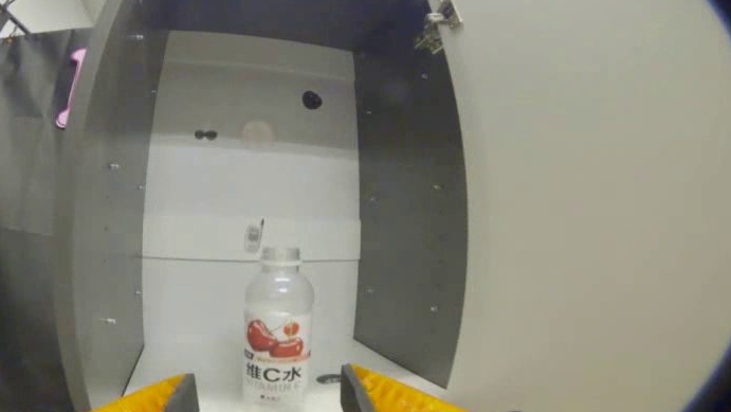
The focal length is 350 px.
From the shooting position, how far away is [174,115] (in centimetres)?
43.1

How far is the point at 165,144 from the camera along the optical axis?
0.421 m

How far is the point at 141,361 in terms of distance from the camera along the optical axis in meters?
0.339

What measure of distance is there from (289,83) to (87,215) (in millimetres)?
442

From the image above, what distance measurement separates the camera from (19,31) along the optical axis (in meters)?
0.565

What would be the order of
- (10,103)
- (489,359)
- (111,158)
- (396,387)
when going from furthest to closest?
(10,103) > (489,359) > (111,158) > (396,387)

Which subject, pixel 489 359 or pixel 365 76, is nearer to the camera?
pixel 489 359

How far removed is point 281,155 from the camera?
513 millimetres

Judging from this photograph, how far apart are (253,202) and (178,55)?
308 millimetres

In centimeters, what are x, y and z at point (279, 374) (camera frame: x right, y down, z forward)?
(-6.4, 16.8, 25.7)

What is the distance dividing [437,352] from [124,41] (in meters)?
0.487

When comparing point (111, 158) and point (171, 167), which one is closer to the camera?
point (111, 158)

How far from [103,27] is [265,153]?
1.131ft

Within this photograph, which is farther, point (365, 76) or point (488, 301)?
point (365, 76)

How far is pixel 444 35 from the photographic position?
34.9cm

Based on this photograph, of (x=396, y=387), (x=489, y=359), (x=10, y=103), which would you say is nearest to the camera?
(x=396, y=387)

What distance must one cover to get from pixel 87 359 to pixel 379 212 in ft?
1.417

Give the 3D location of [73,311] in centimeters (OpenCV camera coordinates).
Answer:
(-17.4, 8.1, 14.2)

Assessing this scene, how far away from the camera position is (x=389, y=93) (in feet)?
1.591

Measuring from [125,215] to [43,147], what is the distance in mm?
632

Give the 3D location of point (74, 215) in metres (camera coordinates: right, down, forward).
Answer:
(-0.174, 0.009, 0.150)

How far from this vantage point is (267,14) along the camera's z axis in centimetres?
43.1

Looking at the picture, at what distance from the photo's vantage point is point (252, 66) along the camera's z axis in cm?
50.2
